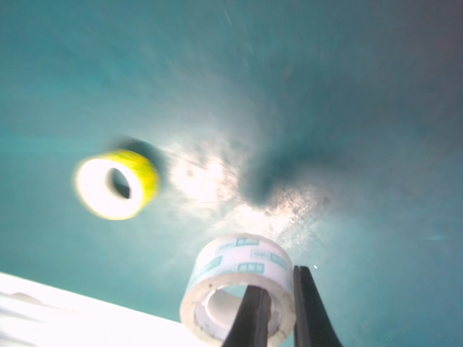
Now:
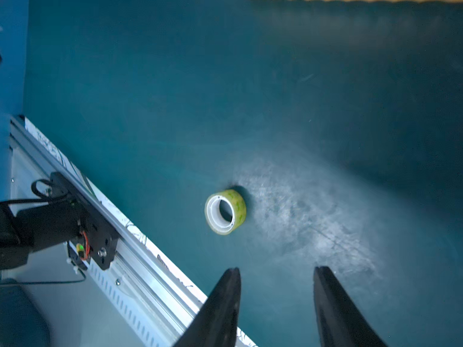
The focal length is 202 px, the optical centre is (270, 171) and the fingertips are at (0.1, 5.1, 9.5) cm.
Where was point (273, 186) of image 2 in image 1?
[190, 127]
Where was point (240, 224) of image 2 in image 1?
[152, 197]
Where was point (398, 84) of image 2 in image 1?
out of view
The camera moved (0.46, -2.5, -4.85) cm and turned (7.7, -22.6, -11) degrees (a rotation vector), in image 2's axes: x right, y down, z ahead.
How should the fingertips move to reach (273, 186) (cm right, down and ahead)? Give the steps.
Match in image 1: (190, 127)
Lens distortion: small, but non-square pixels can throw off triangulation
Depth: about 19.5 cm
Right of the camera = (x - centre x) * depth / focal length = (273 - 270) * 19.5 / 202 = 0.3 cm
Down from the camera = (y - centre y) * depth / focal length = (186 - 171) * 19.5 / 202 = 1.4 cm
From the fingertips = (right, down, depth) - fingertips = (0.3, 1.4, 19.5) - (0.1, 5.1, 9.5) = (0.2, -3.7, 10.0) cm
Would the fingertips close on that exact spot? no
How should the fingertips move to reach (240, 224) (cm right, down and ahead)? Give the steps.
Match in image 1: (152, 197)
Lens distortion: small, but non-square pixels can throw off triangulation
Depth: about 20.8 cm
Right of the camera: about -3.1 cm
Down from the camera: about 5.1 cm
From the fingertips = (right, down, depth) - fingertips = (-3.1, 5.1, 20.8) - (0.1, 5.1, 9.5) = (-3.2, 0.0, 11.3) cm
Would the fingertips close on that exact spot? no
